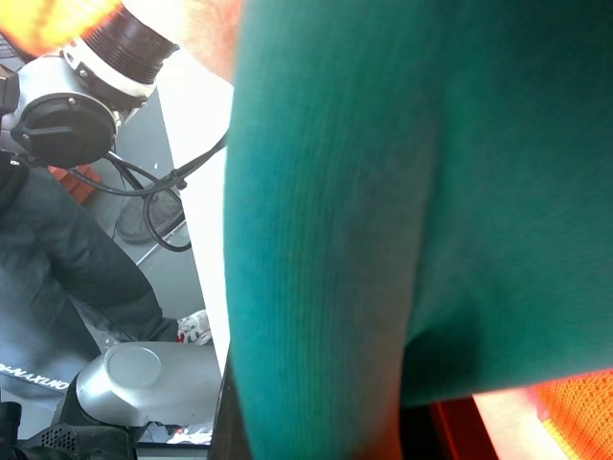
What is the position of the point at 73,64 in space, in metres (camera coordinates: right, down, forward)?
(-0.149, -0.108, 0.244)

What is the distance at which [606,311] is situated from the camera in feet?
0.189

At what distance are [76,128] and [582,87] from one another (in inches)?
10.98

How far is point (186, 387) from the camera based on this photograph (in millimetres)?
391

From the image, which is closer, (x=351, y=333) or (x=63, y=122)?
(x=351, y=333)

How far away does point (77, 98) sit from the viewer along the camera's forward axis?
0.243m

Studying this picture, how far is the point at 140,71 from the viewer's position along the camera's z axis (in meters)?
0.246

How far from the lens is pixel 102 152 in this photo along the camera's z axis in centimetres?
26.6

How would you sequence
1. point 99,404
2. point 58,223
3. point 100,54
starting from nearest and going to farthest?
1. point 100,54
2. point 99,404
3. point 58,223

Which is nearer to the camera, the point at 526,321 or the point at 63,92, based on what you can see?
the point at 526,321

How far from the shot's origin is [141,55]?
240 millimetres

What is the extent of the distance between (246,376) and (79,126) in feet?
0.839

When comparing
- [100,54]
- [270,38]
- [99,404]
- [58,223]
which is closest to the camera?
[270,38]

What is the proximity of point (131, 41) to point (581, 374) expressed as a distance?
27.0 centimetres

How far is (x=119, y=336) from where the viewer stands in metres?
0.923

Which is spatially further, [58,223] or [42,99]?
[58,223]

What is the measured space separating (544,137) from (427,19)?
0.95 inches

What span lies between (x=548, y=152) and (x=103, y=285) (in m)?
0.898

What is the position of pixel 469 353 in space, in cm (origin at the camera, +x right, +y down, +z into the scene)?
(2.8, 2.1, 6.3)

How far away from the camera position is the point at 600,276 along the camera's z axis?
0.057m

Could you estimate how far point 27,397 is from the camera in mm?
619

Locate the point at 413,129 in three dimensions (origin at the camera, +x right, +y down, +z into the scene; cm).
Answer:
(1.6, -1.4, 5.2)
